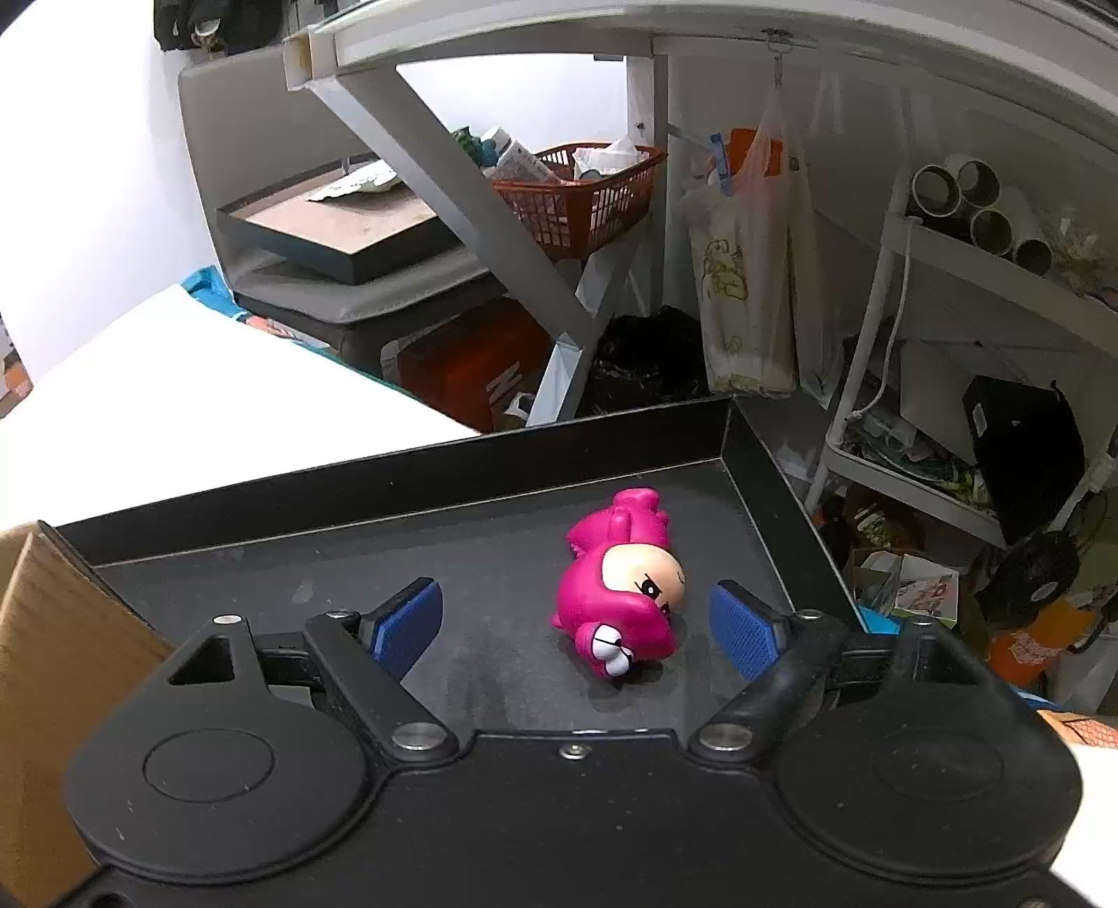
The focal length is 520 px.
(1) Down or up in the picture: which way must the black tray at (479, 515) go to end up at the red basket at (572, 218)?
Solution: Up.
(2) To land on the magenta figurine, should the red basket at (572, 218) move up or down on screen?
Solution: Down.
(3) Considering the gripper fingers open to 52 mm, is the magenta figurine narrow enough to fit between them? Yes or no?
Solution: Yes.
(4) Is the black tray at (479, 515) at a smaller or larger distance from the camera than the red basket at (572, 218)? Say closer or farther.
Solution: Closer.
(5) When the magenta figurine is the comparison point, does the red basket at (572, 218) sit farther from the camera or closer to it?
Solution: Farther.
